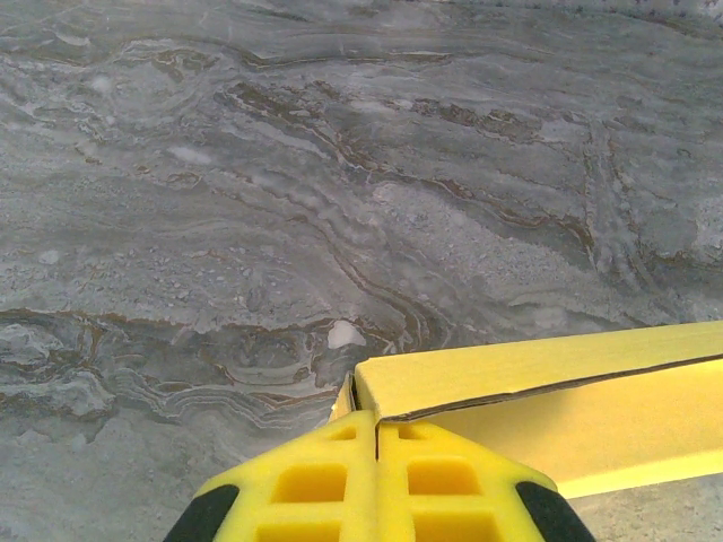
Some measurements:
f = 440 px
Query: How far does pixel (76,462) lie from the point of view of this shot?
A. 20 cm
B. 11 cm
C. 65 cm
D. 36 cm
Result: A.
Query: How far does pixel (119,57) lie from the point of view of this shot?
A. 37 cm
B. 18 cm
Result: A.
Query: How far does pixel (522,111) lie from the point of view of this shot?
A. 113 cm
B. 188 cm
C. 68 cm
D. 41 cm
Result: D.
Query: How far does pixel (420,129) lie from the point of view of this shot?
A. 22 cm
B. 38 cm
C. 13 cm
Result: B.
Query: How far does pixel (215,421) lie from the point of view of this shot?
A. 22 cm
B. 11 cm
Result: A.
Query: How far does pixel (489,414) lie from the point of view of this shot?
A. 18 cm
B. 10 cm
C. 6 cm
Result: B.
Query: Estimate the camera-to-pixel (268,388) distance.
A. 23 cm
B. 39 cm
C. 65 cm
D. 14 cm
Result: A.
